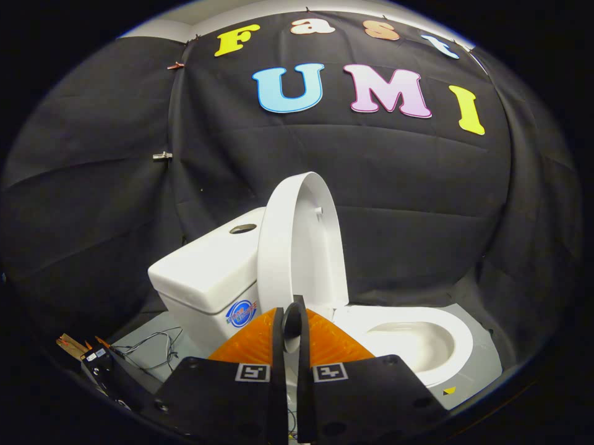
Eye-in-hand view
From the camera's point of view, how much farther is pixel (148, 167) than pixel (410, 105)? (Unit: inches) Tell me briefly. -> 5.4 inches.
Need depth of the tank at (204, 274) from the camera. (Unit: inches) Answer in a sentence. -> It's 7.0 inches away.
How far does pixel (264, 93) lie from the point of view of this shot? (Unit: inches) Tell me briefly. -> 27.4 inches from the camera.
